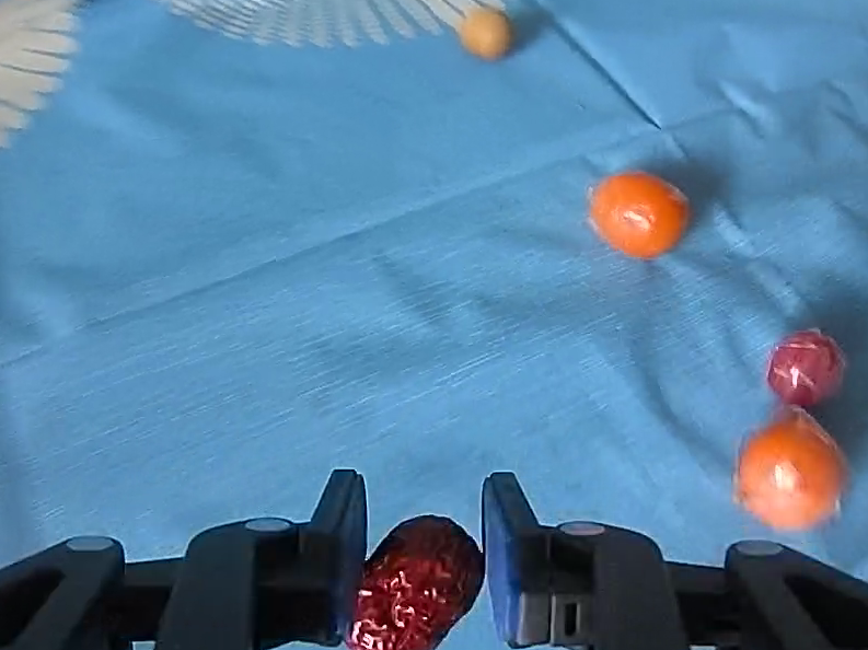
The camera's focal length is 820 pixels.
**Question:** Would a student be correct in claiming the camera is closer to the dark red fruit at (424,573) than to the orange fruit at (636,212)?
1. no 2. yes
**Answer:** 2.

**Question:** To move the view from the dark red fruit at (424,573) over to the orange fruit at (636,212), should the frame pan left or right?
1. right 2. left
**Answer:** 1.

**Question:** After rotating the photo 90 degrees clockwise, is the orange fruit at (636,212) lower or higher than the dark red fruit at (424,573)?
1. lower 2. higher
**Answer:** 1.

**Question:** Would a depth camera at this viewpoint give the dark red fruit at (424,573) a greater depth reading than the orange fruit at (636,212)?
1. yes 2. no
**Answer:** 2.

